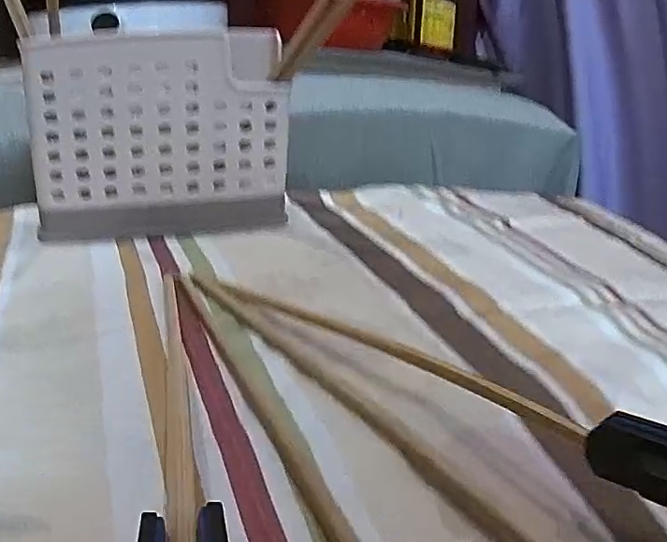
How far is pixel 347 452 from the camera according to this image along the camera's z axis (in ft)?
0.66

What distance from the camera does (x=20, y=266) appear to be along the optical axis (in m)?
0.33

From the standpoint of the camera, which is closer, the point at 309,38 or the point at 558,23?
the point at 309,38

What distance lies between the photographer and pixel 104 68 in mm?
338

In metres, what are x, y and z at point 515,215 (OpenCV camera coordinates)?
(0.183, -0.060, 0.551)

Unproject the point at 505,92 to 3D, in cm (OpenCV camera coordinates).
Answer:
(25.8, -26.1, 78.1)

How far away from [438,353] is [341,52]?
0.50 meters

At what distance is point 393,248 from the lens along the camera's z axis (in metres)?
0.41

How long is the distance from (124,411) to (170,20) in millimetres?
495

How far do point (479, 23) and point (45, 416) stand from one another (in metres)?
1.08

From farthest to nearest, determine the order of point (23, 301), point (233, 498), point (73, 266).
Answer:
1. point (73, 266)
2. point (23, 301)
3. point (233, 498)

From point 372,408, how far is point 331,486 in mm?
48

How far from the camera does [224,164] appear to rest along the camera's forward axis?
0.40m

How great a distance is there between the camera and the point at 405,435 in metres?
0.21

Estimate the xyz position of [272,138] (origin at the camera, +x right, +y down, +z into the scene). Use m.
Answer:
(-0.040, -0.096, 0.407)

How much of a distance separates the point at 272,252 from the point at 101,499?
236 millimetres

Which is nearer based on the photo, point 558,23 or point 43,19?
point 43,19

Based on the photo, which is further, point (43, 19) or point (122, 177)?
point (43, 19)

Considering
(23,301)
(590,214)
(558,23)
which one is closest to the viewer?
(23,301)

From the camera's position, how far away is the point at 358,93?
62.0 cm

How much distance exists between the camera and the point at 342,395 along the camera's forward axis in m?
0.23

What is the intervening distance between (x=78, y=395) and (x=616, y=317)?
336 millimetres

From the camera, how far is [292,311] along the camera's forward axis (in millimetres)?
297
